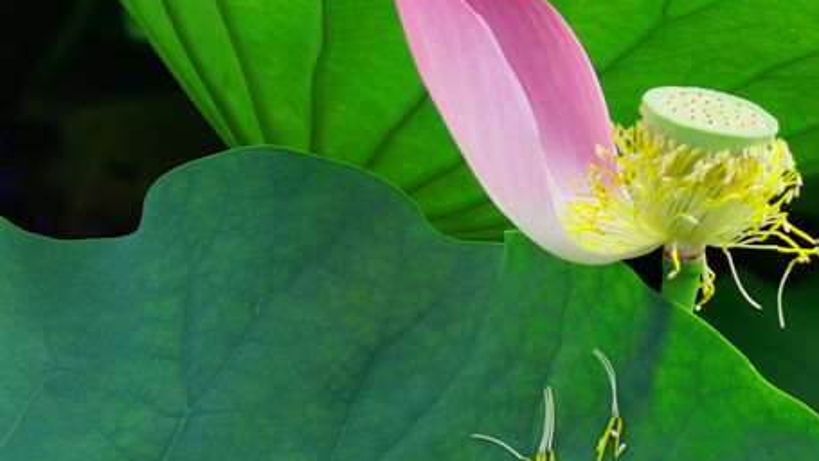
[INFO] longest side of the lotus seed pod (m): 0.032
